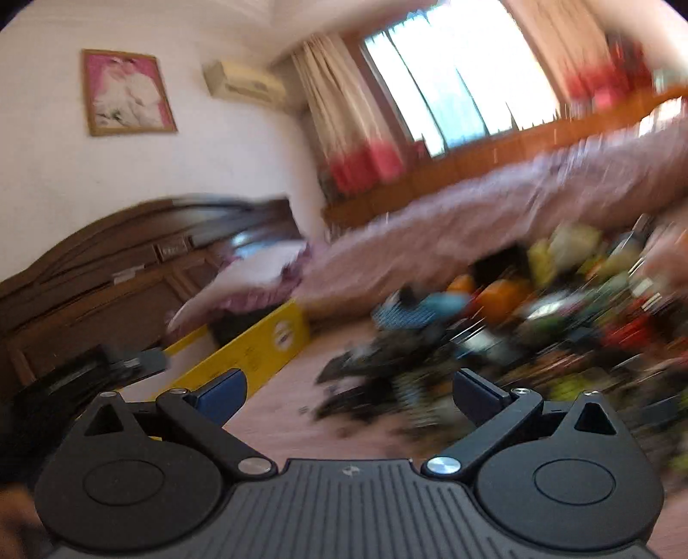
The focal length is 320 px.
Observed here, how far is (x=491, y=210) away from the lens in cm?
57.9

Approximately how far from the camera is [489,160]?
2.087 meters

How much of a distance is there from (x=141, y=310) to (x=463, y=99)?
113.91 inches

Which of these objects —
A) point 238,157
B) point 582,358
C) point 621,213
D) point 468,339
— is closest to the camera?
point 582,358

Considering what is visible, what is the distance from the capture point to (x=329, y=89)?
2.533 m

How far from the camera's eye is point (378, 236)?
74.2cm

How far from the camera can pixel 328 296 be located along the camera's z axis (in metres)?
0.652

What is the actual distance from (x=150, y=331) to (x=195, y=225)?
26.88 inches

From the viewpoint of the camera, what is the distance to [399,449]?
239 millimetres

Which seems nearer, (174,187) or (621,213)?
(621,213)

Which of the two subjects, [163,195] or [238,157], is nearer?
[163,195]

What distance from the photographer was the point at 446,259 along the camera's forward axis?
1.805 feet

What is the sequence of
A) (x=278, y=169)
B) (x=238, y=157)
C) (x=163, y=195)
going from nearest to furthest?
(x=163, y=195), (x=238, y=157), (x=278, y=169)

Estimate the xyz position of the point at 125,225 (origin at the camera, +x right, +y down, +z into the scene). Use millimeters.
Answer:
(-972, -300, 1097)

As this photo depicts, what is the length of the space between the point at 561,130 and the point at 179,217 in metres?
2.581

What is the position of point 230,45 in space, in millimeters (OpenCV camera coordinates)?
(-1090, -2241, 2058)

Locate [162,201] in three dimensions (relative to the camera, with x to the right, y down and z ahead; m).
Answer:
(-0.900, -0.446, 1.282)

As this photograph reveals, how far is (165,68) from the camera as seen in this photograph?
1432 mm

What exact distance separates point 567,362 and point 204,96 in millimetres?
2424

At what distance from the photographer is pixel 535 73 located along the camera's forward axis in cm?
196.6

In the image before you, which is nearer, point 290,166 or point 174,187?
point 174,187

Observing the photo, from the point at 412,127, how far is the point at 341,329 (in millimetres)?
2641

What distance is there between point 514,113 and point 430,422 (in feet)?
9.753
